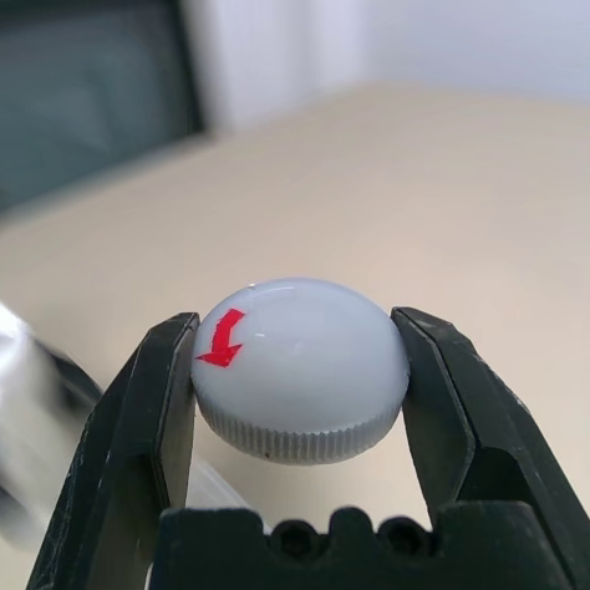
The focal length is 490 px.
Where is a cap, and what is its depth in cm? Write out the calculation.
Location: (299, 367)
Edge pixels: (192, 371), (408, 371)
Size in the image = 408 - 192 = 216 px
Physical size ≈ 4.8 cm
Depth = focal length * physical size / size in the image = 490 * 4.8 / 216 = 10.9 cm
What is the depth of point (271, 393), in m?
0.101
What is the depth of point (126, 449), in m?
0.079
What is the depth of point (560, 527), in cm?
6.7
